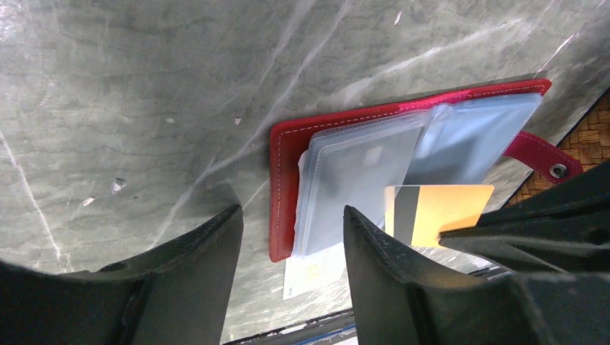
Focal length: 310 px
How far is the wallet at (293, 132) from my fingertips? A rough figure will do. Around 4cm.
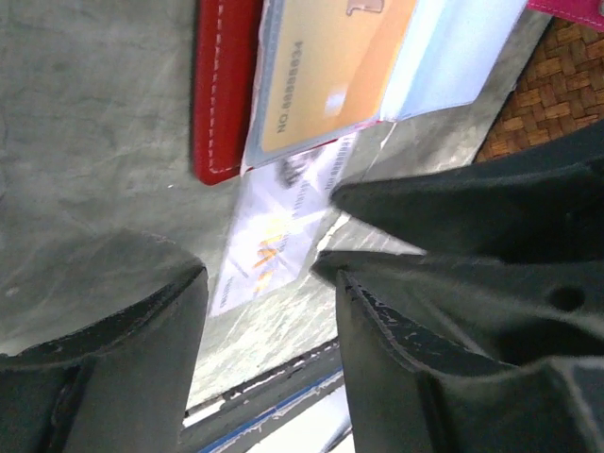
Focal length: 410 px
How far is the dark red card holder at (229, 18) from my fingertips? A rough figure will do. Around 9cm.
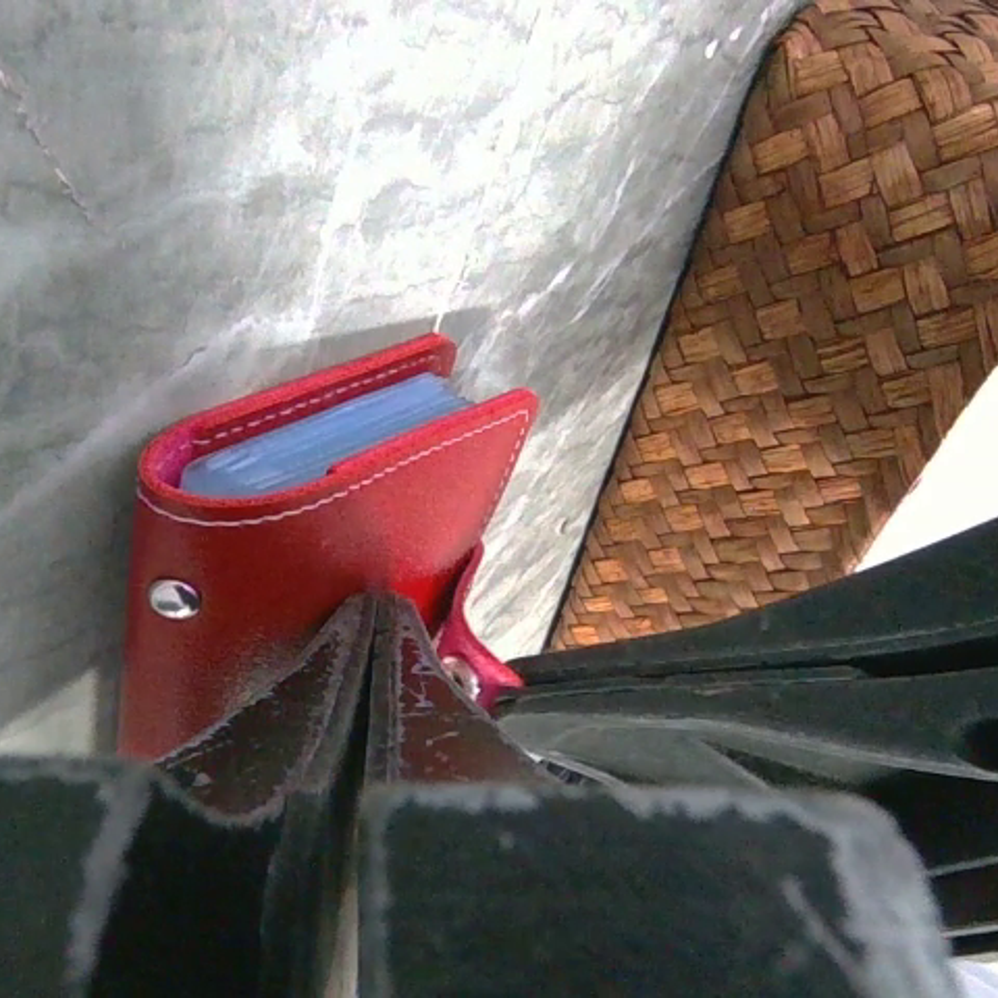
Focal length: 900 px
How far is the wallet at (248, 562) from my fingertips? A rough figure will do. Around 4cm.
